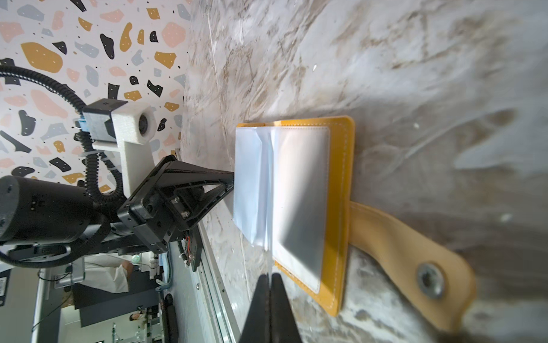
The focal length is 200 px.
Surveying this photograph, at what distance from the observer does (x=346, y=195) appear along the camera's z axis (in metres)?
0.10

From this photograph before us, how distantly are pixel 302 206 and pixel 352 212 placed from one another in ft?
0.11

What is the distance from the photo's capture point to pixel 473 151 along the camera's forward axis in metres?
0.07

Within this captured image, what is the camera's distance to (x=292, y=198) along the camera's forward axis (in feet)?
0.45

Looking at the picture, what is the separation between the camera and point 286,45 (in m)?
0.16

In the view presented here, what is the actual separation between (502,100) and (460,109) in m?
0.01

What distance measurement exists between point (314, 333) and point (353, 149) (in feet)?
0.38

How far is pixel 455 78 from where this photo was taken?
0.07m

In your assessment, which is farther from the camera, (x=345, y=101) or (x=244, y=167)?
(x=244, y=167)

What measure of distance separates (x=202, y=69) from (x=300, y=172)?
1.177ft

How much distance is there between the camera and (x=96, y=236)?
0.22 m

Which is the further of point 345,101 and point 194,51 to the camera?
point 194,51

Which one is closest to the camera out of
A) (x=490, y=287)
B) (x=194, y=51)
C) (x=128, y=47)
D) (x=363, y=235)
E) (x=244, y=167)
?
(x=490, y=287)

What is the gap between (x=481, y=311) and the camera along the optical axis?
0.07 metres

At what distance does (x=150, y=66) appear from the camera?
55.0cm

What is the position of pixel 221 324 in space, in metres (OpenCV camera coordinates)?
(-0.073, 0.198, 0.280)

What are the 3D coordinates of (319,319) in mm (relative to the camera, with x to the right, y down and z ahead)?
(29, 88, 131)

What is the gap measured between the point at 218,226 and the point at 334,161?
23.8 cm

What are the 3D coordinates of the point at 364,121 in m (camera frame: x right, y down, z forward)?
(0.047, -0.024, 0.105)

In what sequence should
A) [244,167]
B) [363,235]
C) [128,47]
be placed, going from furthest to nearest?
[128,47]
[244,167]
[363,235]

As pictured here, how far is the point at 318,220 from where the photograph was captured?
12.0cm

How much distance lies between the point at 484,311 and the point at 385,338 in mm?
43

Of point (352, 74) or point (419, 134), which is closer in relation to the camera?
point (419, 134)
